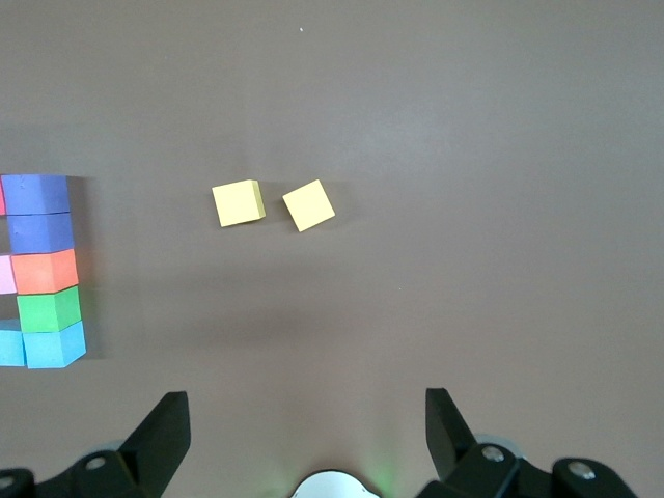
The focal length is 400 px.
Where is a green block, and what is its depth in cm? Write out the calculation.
Pixel: (43, 311)
Endpoints: (47, 294), (52, 330)
Apparent span = sqrt((52 - 47)^2 + (330 - 294)^2) = 36 px
Actual span: about 6.0 cm
Distance = focal length * actual span / apparent span = 400 * 6.0 / 36 = 66.7 cm
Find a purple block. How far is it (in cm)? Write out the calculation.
Pixel: (31, 194)
Endpoints: (35, 174), (35, 214)
Apparent span = 214 - 174 = 40 px
Actual span: about 6.0 cm
Distance = focal length * actual span / apparent span = 400 * 6.0 / 40 = 60.0 cm
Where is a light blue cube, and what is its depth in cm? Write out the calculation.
Pixel: (49, 350)
Endpoints: (52, 332), (59, 367)
Apparent span = sqrt((59 - 52)^2 + (367 - 332)^2) = 36 px
Actual span: about 5.8 cm
Distance = focal length * actual span / apparent span = 400 * 5.8 / 36 = 64.4 cm
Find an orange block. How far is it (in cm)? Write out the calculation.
Pixel: (39, 274)
Endpoints: (43, 254), (47, 292)
Apparent span = sqrt((47 - 43)^2 + (292 - 254)^2) = 38 px
Actual span: about 6.1 cm
Distance = focal length * actual span / apparent span = 400 * 6.1 / 38 = 64.2 cm
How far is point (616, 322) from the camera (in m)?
0.70
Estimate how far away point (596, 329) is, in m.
0.70
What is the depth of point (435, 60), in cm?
63.9
